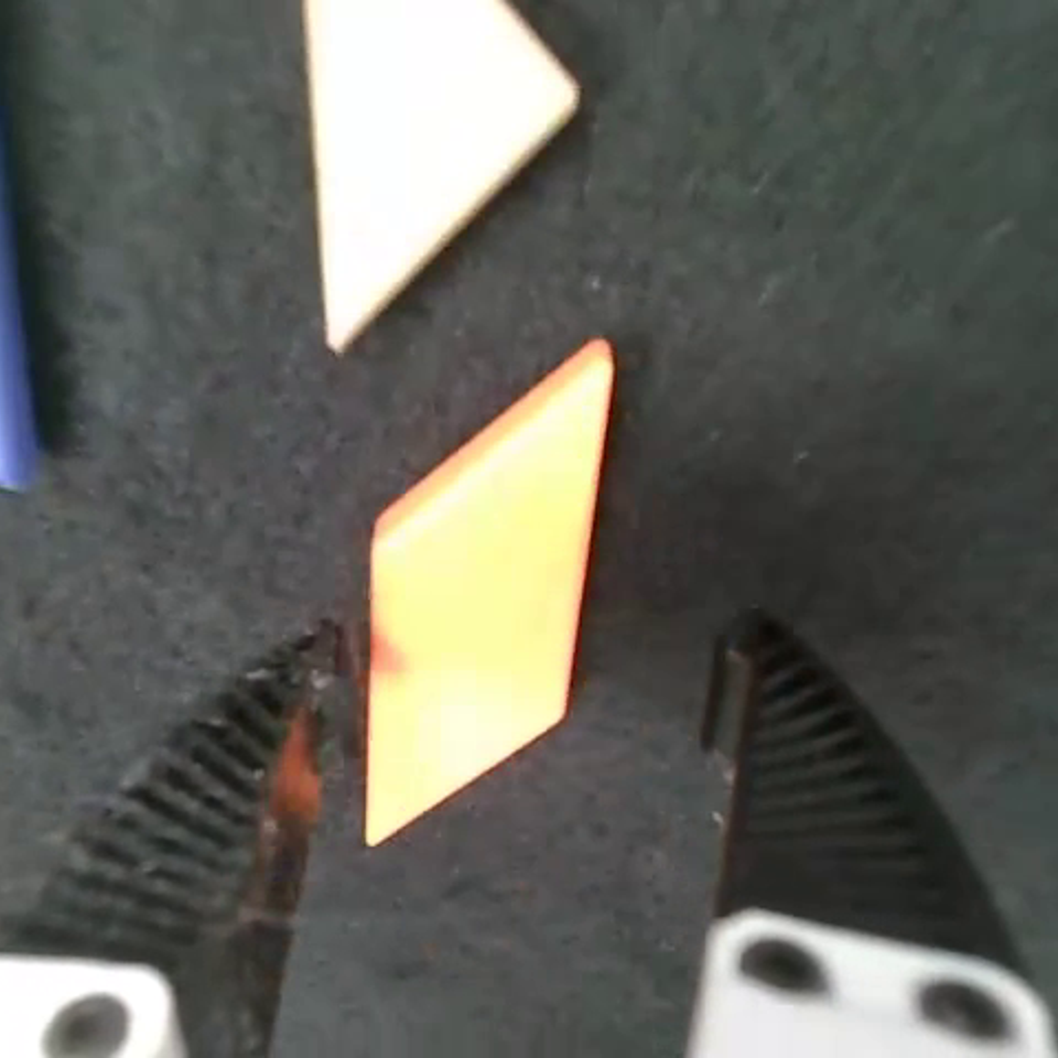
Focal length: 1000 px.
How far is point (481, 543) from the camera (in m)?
0.121
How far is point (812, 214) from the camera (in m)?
0.106
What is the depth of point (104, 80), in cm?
10.2
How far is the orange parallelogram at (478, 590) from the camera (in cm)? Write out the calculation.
Physical size ≈ 2.6 cm
Endpoints: (373, 576), (578, 605)
Size in the image = √((578 - 373)² + (605 - 576)²) = 207 px
Distance = focal length · physical size / size in the image = 1000 · 2.6 / 207 = 12.6 cm
